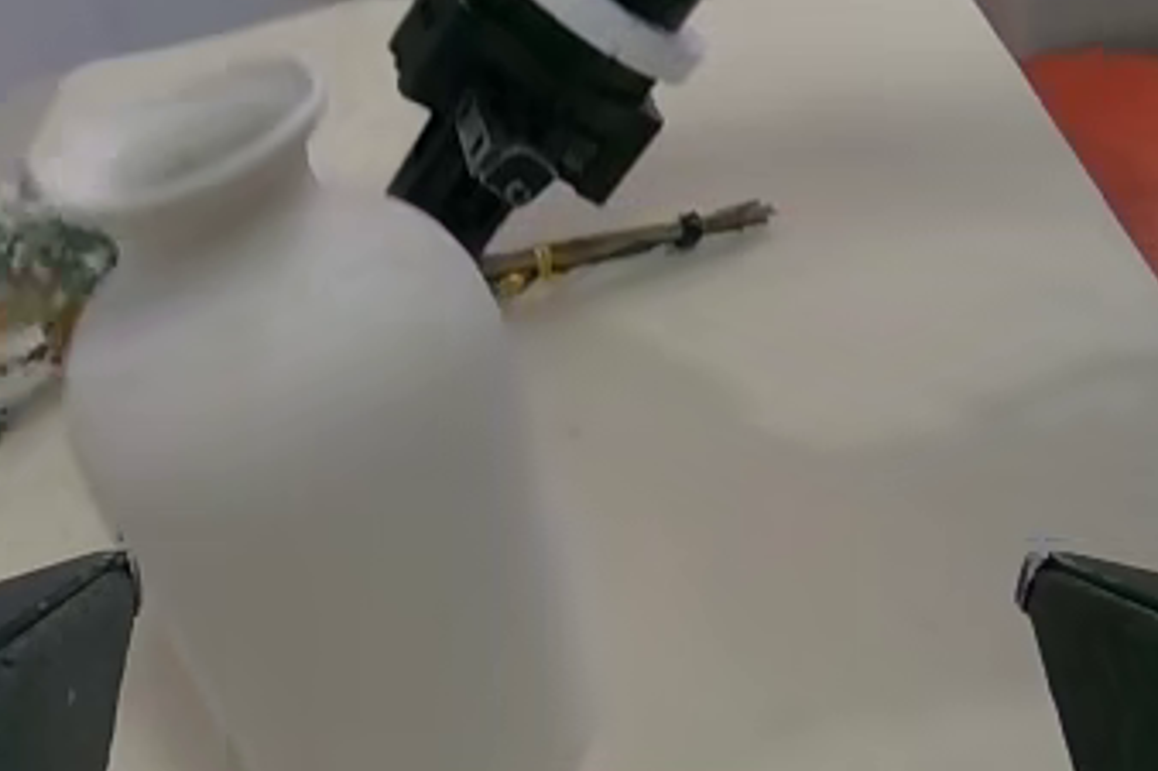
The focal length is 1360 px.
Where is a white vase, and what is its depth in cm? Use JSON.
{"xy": [296, 419], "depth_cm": 19.9}
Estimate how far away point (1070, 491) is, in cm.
29.2
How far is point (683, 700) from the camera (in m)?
0.28
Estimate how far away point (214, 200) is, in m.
0.19
